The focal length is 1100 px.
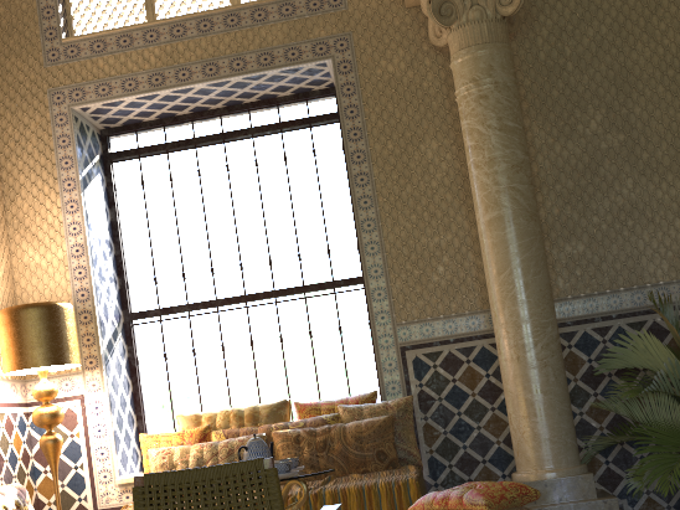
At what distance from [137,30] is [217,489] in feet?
26.4

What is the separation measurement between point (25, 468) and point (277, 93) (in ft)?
15.9

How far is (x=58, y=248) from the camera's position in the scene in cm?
1144

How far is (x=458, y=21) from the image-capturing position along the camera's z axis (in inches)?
410

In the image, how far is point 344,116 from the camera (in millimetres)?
11303

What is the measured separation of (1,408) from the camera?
34.7 ft

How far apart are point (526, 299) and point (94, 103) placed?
5008mm

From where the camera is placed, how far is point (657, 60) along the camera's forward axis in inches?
435

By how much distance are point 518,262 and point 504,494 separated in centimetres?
237

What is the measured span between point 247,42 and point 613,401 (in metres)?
5.16

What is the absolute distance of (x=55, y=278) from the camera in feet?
37.4

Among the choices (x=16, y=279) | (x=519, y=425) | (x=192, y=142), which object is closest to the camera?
(x=519, y=425)

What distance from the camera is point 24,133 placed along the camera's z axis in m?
11.6

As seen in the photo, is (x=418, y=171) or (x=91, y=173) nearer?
(x=418, y=171)

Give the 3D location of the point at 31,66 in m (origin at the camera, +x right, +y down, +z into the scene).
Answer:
(-3.30, -2.02, 11.75)

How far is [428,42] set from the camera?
11.3 metres

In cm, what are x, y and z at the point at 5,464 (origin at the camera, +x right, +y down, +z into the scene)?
(-324, 203, 1044)

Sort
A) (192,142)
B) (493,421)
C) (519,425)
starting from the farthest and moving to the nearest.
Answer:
(192,142) → (493,421) → (519,425)

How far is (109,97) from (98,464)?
3.85m

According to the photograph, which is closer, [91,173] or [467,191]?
[467,191]

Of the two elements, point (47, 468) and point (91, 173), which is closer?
point (47, 468)

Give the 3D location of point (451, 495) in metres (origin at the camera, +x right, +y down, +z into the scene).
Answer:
(0.86, 1.87, 8.49)

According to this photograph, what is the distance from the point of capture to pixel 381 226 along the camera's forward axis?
36.5ft
